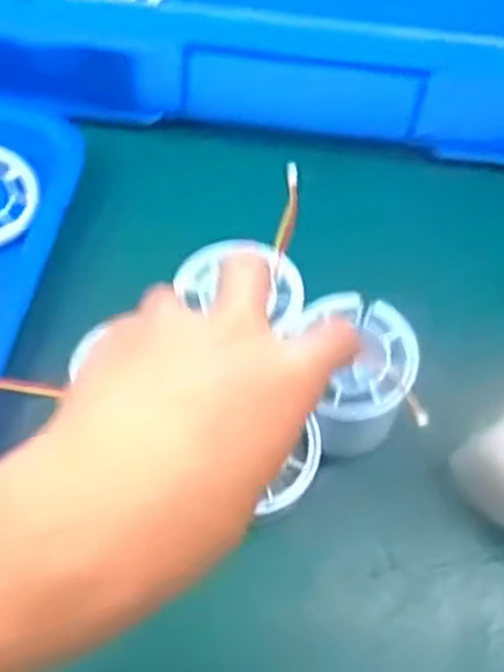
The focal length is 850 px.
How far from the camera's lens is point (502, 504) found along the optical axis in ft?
1.216

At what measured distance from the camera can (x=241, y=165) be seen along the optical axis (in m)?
0.496

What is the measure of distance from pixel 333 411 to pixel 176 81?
7.78 inches

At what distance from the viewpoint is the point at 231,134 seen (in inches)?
19.27

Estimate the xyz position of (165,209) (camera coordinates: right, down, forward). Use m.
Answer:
(-0.049, -0.071, 0.482)

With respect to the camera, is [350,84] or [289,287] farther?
[350,84]

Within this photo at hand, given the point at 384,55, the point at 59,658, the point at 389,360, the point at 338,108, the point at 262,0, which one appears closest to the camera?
the point at 59,658

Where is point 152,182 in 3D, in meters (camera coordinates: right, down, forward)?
(-0.055, -0.085, 0.474)

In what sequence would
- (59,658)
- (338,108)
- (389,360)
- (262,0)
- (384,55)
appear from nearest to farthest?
(59,658) → (389,360) → (384,55) → (338,108) → (262,0)

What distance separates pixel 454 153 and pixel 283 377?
0.243 meters

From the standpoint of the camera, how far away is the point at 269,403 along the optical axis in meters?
0.259

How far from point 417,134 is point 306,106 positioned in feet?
0.198

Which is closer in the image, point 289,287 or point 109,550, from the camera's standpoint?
point 109,550

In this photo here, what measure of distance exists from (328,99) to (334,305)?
0.135 metres

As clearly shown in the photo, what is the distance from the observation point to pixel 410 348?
355 millimetres

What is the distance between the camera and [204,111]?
0.458 m

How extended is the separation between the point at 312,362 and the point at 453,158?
22.6cm

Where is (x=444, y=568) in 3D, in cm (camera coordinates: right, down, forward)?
(9.3, 11.2, 40.4)

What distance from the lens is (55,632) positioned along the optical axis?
21.1cm

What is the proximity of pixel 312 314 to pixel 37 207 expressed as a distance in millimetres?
163

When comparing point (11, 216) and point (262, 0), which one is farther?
point (262, 0)

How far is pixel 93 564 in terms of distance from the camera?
0.703 feet

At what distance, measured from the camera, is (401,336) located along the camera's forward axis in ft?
1.161
